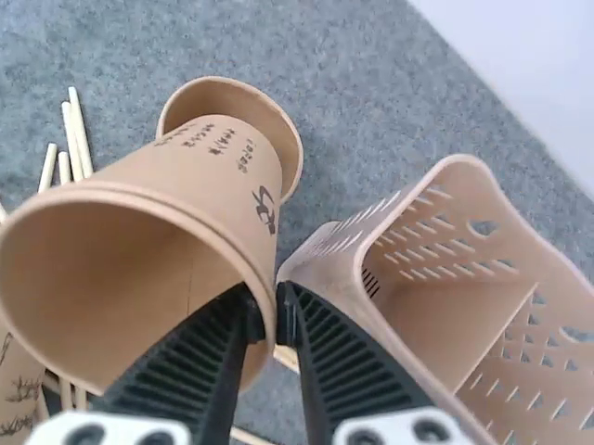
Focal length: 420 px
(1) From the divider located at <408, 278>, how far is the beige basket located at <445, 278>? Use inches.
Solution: Around 1.6 inches.
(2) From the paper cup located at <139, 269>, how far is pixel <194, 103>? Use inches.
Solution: Around 4.1 inches.
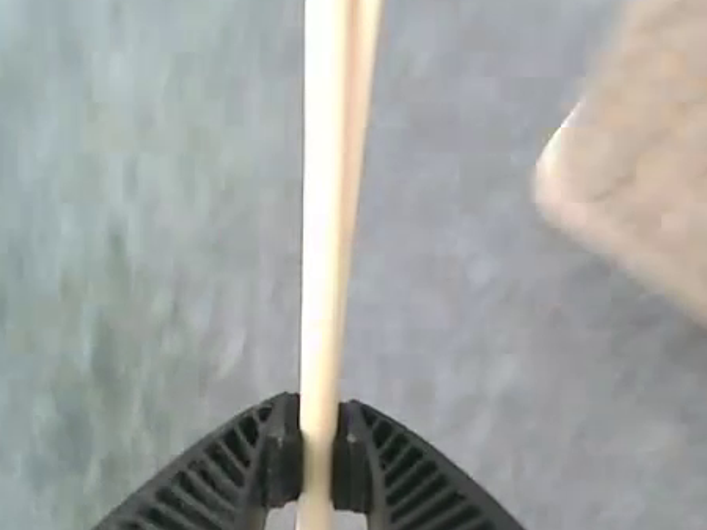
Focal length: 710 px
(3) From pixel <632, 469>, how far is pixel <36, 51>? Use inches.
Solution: Around 11.1 inches.
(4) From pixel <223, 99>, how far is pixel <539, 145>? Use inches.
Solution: Around 4.9 inches.
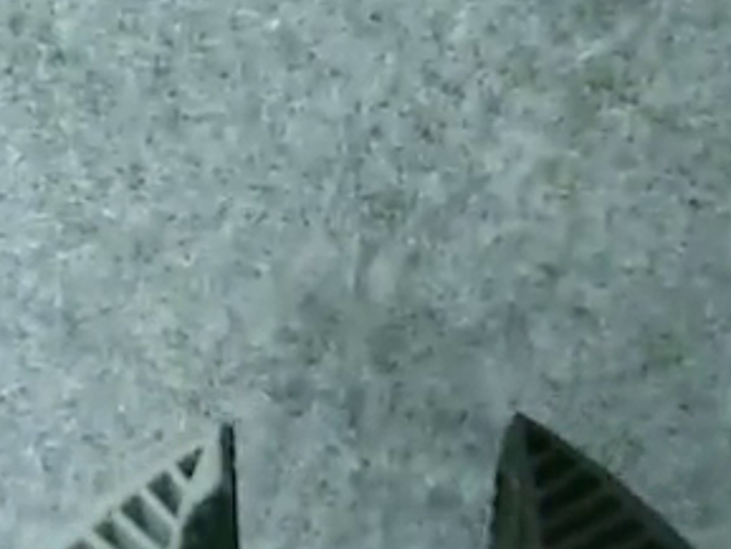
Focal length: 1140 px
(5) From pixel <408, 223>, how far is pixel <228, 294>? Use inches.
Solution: Around 1.1 inches.
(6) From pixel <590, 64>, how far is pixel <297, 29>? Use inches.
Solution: Around 1.7 inches.
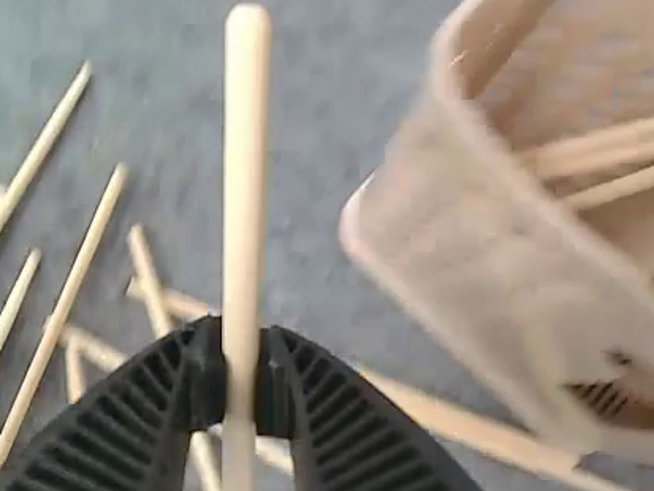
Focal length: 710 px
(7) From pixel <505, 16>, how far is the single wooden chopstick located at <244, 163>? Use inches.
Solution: Around 4.0 inches.
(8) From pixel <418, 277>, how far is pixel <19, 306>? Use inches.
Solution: Around 6.3 inches.
